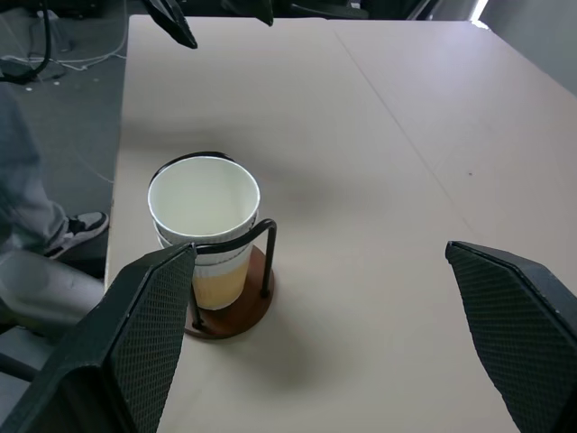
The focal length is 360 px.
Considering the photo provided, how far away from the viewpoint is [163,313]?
0.078 metres

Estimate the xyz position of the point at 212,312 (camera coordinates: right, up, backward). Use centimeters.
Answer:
(-6.1, -8.2, -30.3)

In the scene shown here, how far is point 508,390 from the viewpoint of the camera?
76mm

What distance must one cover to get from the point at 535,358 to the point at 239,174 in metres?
0.200

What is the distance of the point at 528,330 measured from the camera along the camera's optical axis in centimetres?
6.9

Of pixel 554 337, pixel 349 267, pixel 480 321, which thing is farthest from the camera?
pixel 349 267

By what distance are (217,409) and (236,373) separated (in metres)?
0.029

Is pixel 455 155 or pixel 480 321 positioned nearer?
pixel 480 321

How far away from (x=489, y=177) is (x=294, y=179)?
0.268 meters

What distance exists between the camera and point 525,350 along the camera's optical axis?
70 mm

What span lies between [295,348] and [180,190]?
0.540 ft

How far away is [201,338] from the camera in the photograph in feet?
0.972

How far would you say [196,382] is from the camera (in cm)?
27.4

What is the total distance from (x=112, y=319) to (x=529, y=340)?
0.260 ft

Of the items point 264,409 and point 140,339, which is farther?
point 264,409

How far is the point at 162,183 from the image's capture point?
229 millimetres

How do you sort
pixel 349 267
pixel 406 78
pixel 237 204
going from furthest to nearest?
1. pixel 406 78
2. pixel 349 267
3. pixel 237 204

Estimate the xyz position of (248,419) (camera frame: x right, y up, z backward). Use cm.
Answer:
(-2.7, -15.1, -26.3)

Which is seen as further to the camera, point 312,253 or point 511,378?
point 312,253

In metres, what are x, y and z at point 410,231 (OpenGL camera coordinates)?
(0.142, -0.017, -0.398)

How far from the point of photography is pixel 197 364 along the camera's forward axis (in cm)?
28.3

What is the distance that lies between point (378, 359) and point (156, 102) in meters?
0.431

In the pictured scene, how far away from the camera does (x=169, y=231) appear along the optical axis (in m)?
0.211
